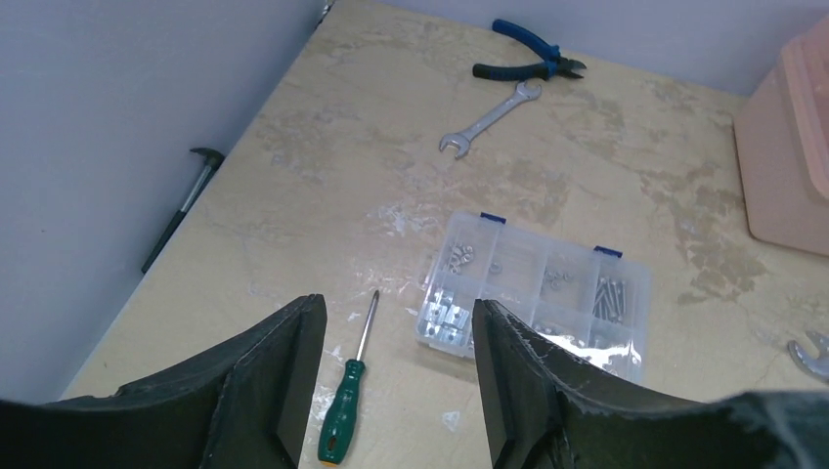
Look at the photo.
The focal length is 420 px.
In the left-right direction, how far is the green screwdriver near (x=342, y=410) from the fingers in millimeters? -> Left by 59 mm
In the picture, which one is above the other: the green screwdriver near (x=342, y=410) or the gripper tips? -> The gripper tips
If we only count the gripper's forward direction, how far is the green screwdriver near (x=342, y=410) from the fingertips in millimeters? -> 47 mm
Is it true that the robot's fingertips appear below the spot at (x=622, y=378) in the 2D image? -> No
